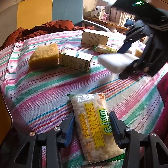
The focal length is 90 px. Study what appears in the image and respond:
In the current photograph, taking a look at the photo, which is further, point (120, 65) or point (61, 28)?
point (61, 28)

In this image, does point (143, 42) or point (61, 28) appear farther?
point (143, 42)

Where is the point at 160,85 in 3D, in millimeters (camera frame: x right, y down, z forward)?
(233, 0, 187)

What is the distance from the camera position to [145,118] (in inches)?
5.05

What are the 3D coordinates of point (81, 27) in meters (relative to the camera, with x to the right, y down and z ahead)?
(-0.025, -0.420, 0.542)

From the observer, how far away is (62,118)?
0.116m

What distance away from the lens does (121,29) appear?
1.060 meters

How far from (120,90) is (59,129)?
14.3 centimetres

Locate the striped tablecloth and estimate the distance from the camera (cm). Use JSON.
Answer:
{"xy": [46, 87], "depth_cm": 14.9}

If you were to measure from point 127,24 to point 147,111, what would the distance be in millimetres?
2088

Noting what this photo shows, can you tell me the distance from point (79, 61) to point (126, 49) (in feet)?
0.403

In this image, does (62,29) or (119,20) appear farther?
(119,20)

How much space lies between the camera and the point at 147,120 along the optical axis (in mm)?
127

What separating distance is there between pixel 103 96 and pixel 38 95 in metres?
0.111

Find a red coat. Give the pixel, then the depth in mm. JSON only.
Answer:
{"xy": [46, 27], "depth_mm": 415}

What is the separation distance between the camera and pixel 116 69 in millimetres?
143

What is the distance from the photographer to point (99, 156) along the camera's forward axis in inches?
2.91

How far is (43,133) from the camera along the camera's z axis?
0.072 metres

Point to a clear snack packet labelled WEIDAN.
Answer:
(95, 126)

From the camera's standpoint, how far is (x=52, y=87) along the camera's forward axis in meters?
0.151
